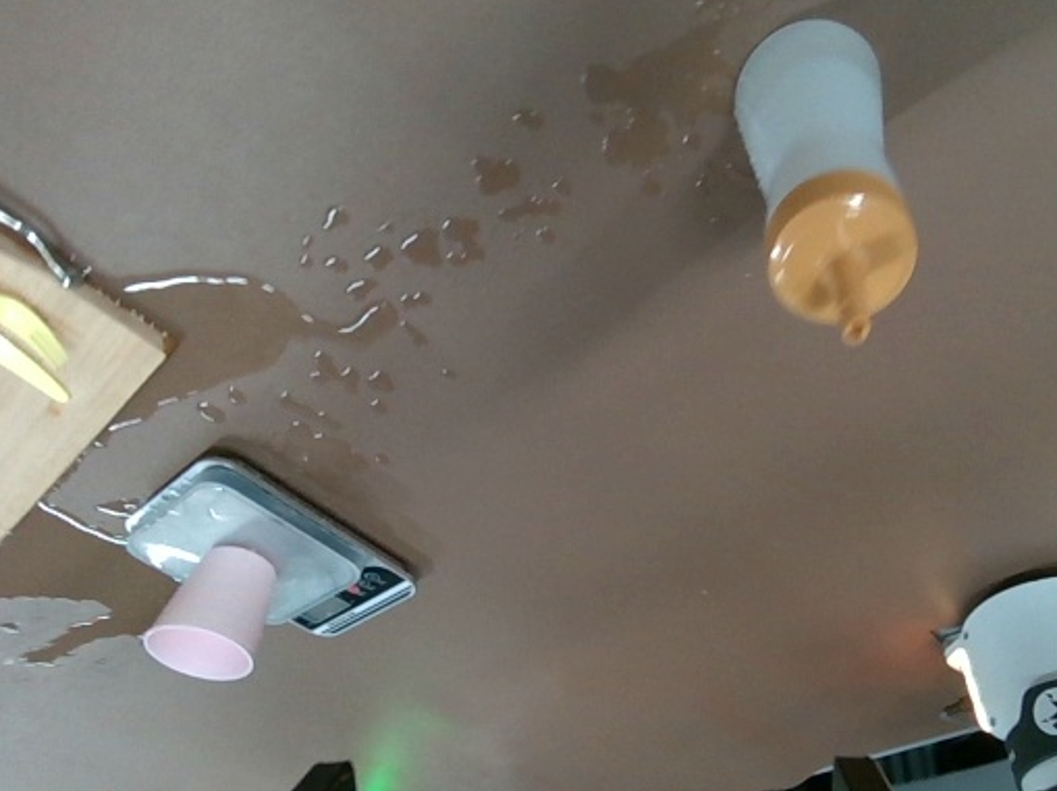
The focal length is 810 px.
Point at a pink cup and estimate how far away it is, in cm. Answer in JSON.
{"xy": [204, 638], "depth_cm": 58.2}
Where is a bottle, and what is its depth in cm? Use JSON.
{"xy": [842, 239], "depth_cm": 28.1}
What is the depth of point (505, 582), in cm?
72.2
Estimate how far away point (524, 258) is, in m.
0.478
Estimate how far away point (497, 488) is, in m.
0.632
